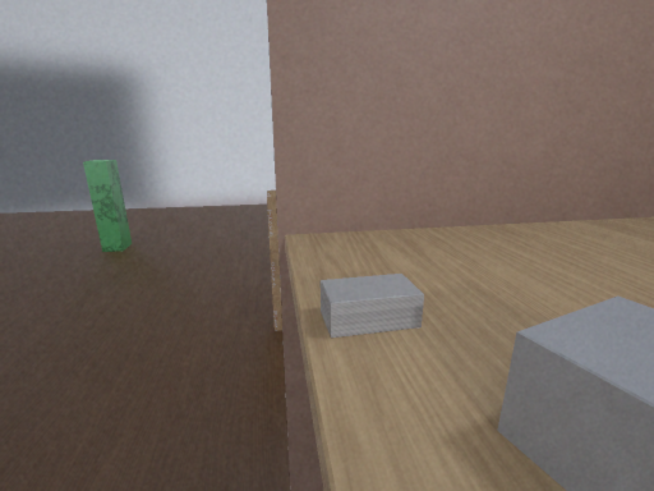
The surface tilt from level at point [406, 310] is 90°.
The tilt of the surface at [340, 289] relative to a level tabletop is 0°.
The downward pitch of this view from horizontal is 18°.
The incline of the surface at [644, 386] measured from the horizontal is 0°.
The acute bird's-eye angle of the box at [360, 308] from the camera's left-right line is 12°.
